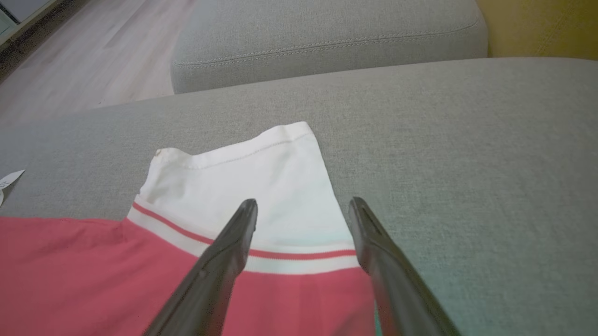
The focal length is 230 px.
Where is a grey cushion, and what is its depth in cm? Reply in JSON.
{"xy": [252, 41], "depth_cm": 36.4}
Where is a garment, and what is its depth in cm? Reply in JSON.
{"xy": [96, 269], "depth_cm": 14.7}
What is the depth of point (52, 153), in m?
0.245
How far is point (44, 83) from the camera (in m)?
1.213
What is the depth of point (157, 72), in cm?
103.7
